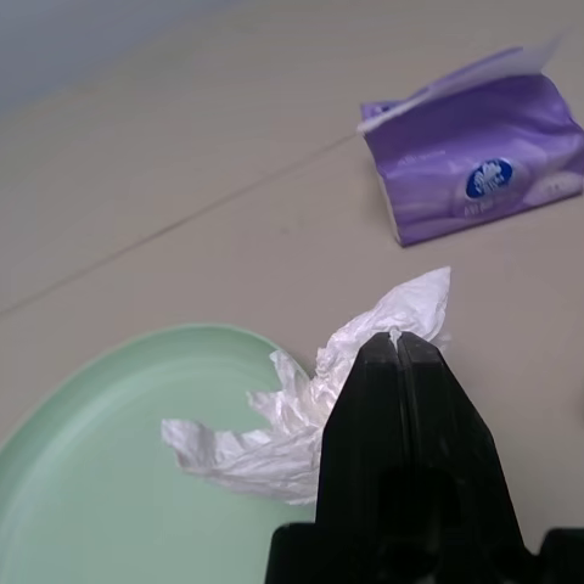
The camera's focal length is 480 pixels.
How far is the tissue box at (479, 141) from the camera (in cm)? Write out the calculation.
Real size ≈ 11.0 cm
Opposite edges: (378, 173), (570, 114)
Size in the image = √((570 - 378)² + (173 - 114)²) = 201 px
Distance = focal length · real size / size in the image = 480 · 11.0 / 201 = 26.3 cm
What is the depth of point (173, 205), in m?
0.42
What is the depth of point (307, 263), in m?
0.32
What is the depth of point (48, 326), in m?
0.35
